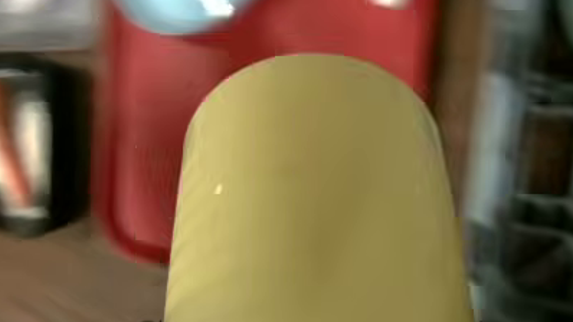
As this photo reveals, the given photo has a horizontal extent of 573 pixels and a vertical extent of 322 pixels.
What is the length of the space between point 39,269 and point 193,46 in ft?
1.03

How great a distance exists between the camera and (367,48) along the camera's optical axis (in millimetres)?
333

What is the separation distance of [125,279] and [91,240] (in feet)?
0.19

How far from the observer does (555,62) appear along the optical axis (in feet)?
0.87

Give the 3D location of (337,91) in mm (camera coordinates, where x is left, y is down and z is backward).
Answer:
(-11, -14, -96)

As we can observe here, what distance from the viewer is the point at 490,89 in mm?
203

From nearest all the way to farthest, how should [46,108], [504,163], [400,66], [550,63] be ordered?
[504,163] < [550,63] < [400,66] < [46,108]

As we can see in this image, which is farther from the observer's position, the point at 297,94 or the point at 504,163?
the point at 504,163

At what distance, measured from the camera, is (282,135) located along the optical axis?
0.09 metres

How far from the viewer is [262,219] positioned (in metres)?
0.08

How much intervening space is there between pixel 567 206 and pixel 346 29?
190 mm

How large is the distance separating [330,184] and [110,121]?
41.3 cm

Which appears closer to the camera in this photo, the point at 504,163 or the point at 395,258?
the point at 395,258

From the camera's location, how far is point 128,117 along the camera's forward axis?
1.490 feet

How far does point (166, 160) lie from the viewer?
1.411ft

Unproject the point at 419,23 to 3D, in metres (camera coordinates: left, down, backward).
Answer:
(-0.089, -0.091, -0.308)

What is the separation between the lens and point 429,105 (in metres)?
0.31

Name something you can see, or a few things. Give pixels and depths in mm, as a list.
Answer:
- yellow cup (314, 249): 78 mm
